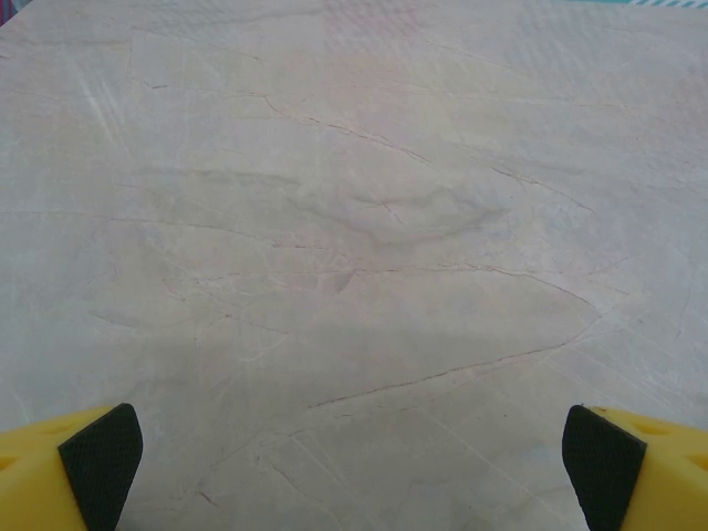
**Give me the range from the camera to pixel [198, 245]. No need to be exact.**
19 cm

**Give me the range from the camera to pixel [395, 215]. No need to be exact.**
20 cm

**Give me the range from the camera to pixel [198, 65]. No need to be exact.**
28 cm

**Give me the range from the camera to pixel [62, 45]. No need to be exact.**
29 cm

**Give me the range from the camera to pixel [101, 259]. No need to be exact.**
18 cm

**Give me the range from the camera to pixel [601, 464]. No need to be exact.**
8 cm

